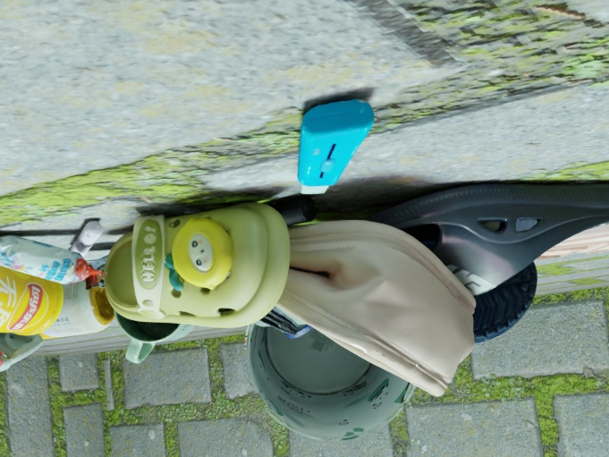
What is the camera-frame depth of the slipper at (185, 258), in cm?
61.5
